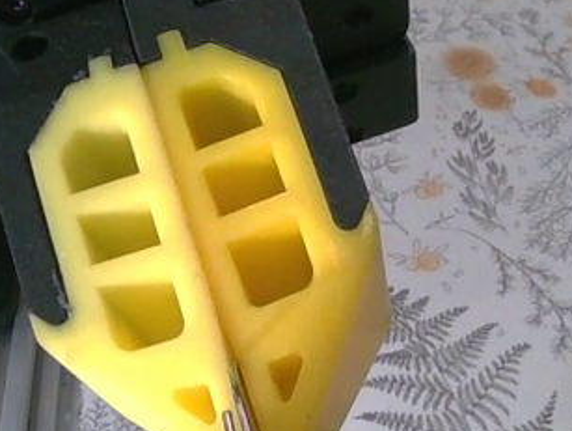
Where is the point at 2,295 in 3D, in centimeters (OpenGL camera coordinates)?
(-15.3, -4.3, -39.3)

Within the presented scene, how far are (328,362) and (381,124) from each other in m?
0.077

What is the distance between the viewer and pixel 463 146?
482 millimetres

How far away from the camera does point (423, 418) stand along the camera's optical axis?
0.355 m

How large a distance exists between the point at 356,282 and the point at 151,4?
5.3 cm

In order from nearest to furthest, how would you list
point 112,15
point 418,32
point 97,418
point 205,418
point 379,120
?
point 205,418, point 112,15, point 379,120, point 97,418, point 418,32

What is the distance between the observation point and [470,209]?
1.460 feet

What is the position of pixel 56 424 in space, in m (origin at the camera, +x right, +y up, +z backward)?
(-0.113, -0.103, -0.357)

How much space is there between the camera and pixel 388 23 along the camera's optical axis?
0.145 metres

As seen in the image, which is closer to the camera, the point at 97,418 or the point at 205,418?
the point at 205,418

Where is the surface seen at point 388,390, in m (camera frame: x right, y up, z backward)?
(0.052, -0.088, -0.365)

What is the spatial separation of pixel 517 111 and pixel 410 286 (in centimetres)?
17.6

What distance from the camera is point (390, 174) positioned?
0.466m

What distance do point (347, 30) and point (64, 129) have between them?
0.206 feet

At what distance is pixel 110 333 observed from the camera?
100mm

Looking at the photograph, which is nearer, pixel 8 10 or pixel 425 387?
pixel 8 10

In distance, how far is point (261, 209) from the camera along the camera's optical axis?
102mm

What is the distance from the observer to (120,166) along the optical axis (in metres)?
0.114

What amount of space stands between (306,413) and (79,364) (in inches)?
1.24

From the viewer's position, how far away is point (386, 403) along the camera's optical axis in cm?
36.0

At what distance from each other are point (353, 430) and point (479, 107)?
0.260m

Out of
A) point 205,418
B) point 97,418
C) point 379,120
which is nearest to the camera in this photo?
point 205,418

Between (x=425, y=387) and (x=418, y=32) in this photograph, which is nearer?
(x=425, y=387)
